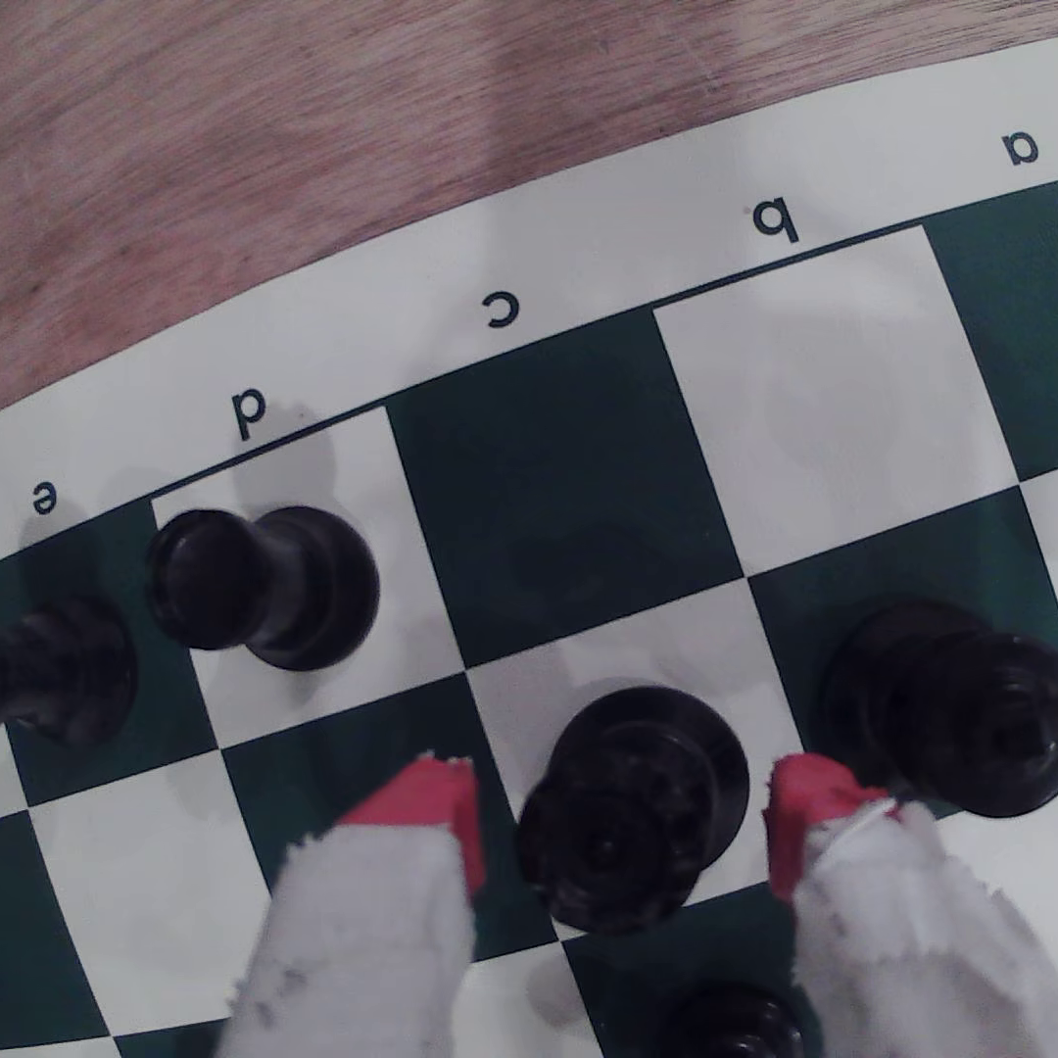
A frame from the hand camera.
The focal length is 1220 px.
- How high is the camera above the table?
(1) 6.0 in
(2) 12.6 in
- (1) 6.0 in
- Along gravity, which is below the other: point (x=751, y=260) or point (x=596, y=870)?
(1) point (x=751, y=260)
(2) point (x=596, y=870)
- (1) point (x=751, y=260)
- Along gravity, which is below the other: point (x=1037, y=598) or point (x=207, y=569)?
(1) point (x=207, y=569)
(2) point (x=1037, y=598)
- (2) point (x=1037, y=598)
